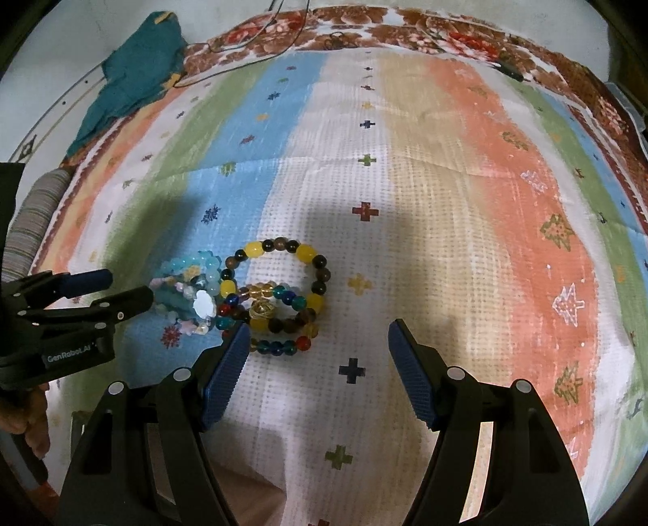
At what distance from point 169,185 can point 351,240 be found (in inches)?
9.16

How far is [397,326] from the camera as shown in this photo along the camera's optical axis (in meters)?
0.106

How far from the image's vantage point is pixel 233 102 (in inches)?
12.70

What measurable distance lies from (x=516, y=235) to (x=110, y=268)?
0.403 metres

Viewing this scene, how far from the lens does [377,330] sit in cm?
15.0

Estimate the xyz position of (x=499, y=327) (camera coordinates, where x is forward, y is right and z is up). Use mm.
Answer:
(137, 122, -43)

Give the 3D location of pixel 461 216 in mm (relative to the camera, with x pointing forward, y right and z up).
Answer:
(175, 110, 38)

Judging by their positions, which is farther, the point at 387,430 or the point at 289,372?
the point at 289,372

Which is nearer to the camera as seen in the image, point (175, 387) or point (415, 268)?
point (175, 387)

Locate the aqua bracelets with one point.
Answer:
(190, 291)

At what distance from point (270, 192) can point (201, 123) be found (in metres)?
0.230

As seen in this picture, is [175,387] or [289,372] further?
[289,372]

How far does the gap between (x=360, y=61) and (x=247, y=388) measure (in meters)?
0.524

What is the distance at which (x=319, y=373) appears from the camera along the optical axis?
0.144 m

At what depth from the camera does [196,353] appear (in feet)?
0.524

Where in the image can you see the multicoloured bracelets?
(280, 295)

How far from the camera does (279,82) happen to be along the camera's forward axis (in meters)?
0.332

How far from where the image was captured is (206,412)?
62mm

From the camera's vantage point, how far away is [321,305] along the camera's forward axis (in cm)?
16.2
